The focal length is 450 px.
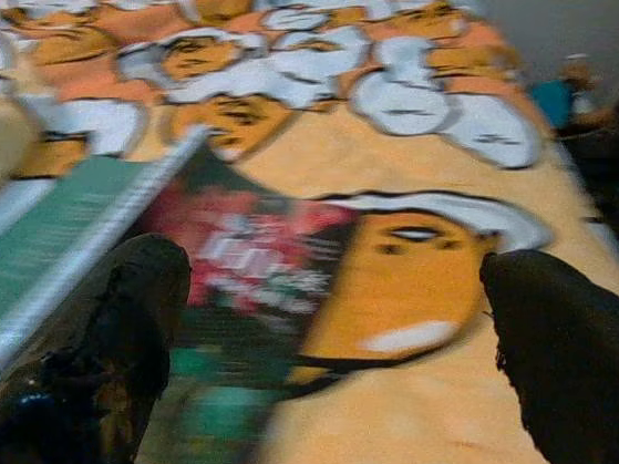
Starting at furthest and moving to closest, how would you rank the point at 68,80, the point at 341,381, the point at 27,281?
the point at 68,80 → the point at 27,281 → the point at 341,381

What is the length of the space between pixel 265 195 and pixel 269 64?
26.0 cm

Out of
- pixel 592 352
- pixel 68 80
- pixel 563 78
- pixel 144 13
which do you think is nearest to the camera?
pixel 592 352

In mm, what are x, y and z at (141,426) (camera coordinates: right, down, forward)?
(-28, 32, 75)

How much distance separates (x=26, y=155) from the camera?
14.33 inches

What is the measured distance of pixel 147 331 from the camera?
3.06 inches

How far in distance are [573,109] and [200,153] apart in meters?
1.10

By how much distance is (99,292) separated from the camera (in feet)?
0.23

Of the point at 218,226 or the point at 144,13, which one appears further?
the point at 144,13

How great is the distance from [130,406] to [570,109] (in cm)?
126.8

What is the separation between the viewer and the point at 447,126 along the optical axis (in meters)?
0.42

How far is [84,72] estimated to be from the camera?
0.51m

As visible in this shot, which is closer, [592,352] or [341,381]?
[592,352]

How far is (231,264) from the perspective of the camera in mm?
281

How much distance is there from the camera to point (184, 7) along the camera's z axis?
66.7 centimetres

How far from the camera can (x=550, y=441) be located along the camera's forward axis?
79 mm

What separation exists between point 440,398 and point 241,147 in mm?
259

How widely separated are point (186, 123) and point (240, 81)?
0.323 ft

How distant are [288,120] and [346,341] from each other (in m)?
0.25

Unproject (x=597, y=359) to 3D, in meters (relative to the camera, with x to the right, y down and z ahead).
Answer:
(0.043, 0.019, 0.068)

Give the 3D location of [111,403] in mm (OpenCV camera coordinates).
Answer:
(-29, 25, 65)

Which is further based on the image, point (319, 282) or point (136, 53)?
point (136, 53)

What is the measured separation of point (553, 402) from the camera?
7.8 centimetres
